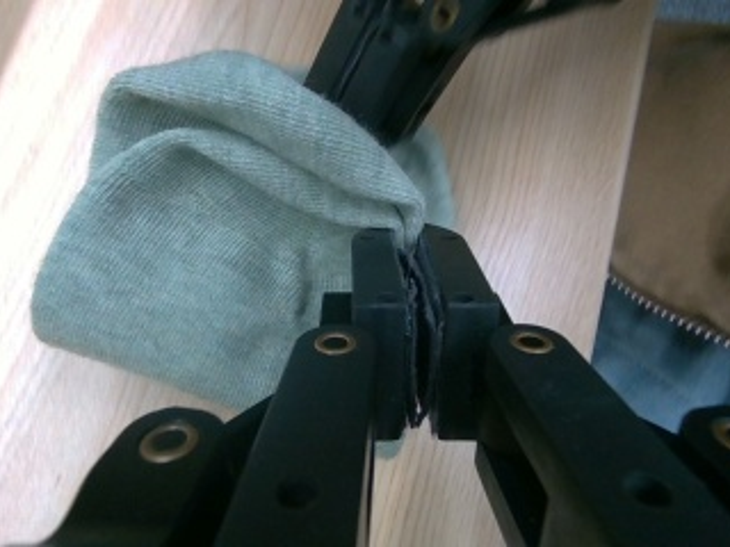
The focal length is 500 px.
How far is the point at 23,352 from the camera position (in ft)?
0.404

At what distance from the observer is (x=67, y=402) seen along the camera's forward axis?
0.400ft

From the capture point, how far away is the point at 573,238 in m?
0.139

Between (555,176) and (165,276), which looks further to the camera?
(555,176)

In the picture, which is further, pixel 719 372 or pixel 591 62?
pixel 719 372

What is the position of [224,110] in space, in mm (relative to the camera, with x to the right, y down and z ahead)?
(-23, -26, 80)

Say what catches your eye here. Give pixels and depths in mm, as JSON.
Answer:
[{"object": "sock", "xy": [217, 263], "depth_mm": 89}]

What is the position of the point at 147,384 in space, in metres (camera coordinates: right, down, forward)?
(-0.054, 0.028, 0.124)

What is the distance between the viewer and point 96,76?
13.7 centimetres

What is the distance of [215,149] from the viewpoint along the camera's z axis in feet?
0.270

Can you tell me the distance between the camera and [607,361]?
176 mm

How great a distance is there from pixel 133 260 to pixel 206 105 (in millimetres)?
29

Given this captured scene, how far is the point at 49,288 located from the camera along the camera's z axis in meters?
0.080

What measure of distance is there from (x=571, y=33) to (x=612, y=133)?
0.111 ft

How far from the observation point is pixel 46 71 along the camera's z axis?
136 mm

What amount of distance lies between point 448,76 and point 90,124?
100 millimetres

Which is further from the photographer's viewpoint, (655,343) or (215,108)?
(655,343)

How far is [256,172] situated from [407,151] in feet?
0.188
